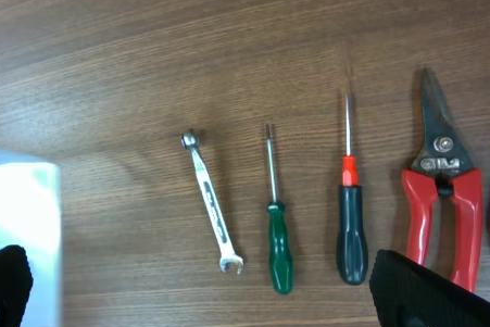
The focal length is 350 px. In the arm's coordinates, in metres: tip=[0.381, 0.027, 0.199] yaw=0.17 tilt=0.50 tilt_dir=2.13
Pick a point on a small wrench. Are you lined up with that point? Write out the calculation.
Small wrench: at (230, 258)
Where the gripper would land: (252, 183)
Gap right in the image ≈ -0.017 m
Gap up in the image ≈ -0.062 m
Image right, in the arm's axes = (cos(yaw), sin(yaw)) = (cos(0.17), sin(0.17)) = (0.986, 0.169)
Image up, in the arm's axes = (-sin(yaw), cos(yaw)) = (-0.169, 0.986)
Move = gap right × image right + gap up × image up = -0.017 × (0.986, 0.169) + (-0.062) × (-0.169, 0.986) = (-0.006, -0.064) m
Goal = tip + move = (0.381, 0.027) + (-0.006, -0.064) = (0.375, -0.037) m
Distance to move = √((-0.006)² + (-0.064)²) = 0.064 m
Lined up (within 0.02 m)? 0.064 ≥ 0.02, so no
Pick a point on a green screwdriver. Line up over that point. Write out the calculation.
Green screwdriver: at (281, 258)
Where the gripper would land: (252, 183)
Gap right in the image ≈ 0.025 m
Gap up in the image ≈ -0.056 m
Image right, in the arm's axes = (cos(yaw), sin(yaw)) = (cos(0.17), sin(0.17)) = (0.986, 0.169)
Image up, in the arm's axes = (-sin(yaw), cos(yaw)) = (-0.169, 0.986)
Move = gap right × image right + gap up × image up = 0.025 × (0.986, 0.169) + (-0.056) × (-0.169, 0.986) = (0.034, -0.051) m
Goal = tip + move = (0.381, 0.027) + (0.034, -0.051) = (0.415, -0.024) m
Distance to move = √(0.034² + (-0.051)²) = 0.061 m
Lined up already (within 0.02 m)? 0.061 ≥ 0.02, so no
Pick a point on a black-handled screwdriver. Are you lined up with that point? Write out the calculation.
Black-handled screwdriver: at (351, 249)
Where the gripper would land: (252, 183)
Gap right in the image ≈ 0.076 m
Gap up in the image ≈ -0.046 m
Image right, in the arm's axes = (cos(yaw), sin(yaw)) = (cos(0.17), sin(0.17)) = (0.986, 0.169)
Image up, in the arm's axes = (-sin(yaw), cos(yaw)) = (-0.169, 0.986)
Move = gap right × image right + gap up × image up = 0.076 × (0.986, 0.169) + (-0.046) × (-0.169, 0.986) = (0.083, -0.033) m
Goal = tip + move = (0.381, 0.027) + (0.083, -0.033) = (0.464, -0.006) m
Distance to move = √(0.083² + (-0.033)²) = 0.089 m
Lined up (within 0.02 m)? 0.089 ≥ 0.02, so no
